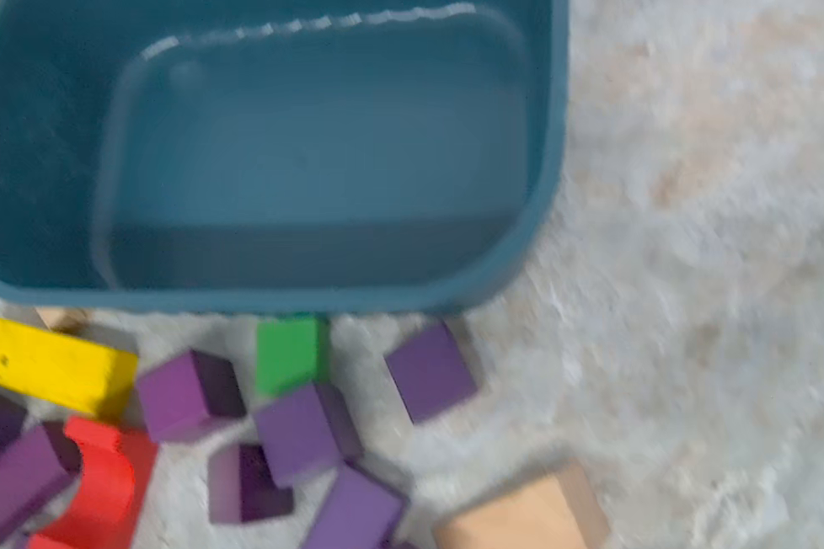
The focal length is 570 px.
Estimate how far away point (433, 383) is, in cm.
22.5
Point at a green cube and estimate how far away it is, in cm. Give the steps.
Pixel: (292, 343)
Opposite edges: (257, 357), (329, 357)
Size in pixels = 329 - 257 = 72 px
Physical size ≈ 3.0 cm
Depth = focal length × physical size / size in pixels = 570 × 3.0 / 72 = 23.8 cm
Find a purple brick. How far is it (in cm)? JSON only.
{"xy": [360, 511], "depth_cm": 21.5}
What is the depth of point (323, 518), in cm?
21.8
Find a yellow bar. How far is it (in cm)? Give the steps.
Pixel: (68, 370)
Opposite edges: (38, 397), (55, 334)
Size in pixels = √((55 - 38)² + (397 - 334)²) = 65 px
Physical size ≈ 2.8 cm
Depth = focal length × physical size / size in pixels = 570 × 2.8 / 65 = 24.6 cm
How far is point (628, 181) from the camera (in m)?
0.240
